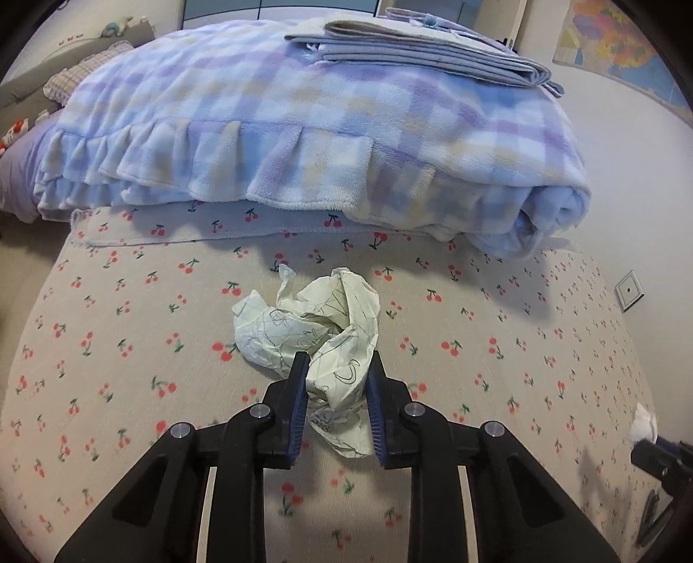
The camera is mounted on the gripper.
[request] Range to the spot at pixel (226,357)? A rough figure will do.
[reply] The depth is 14 cm.
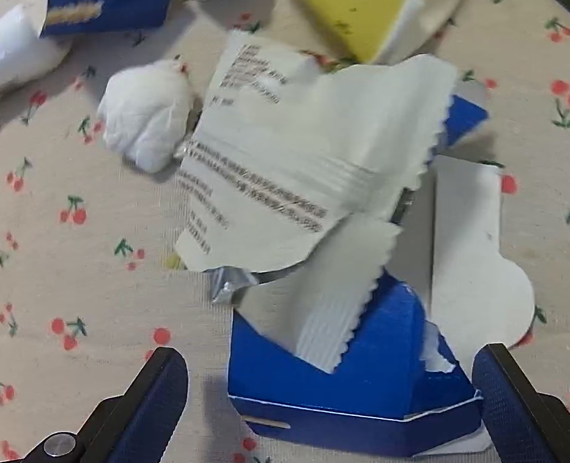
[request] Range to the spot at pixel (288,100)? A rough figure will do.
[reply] The depth is 12 cm.
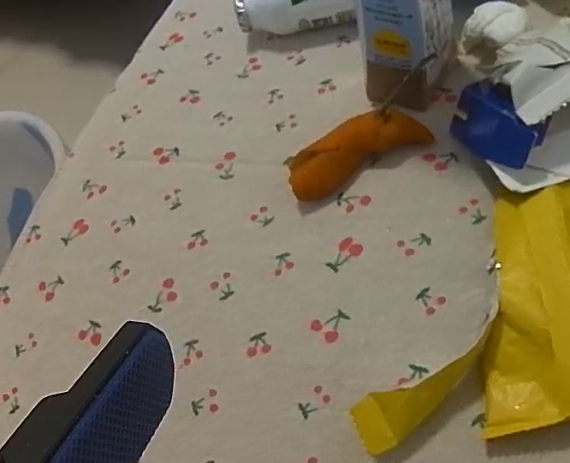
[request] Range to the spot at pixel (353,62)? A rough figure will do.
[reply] The depth is 36 cm.
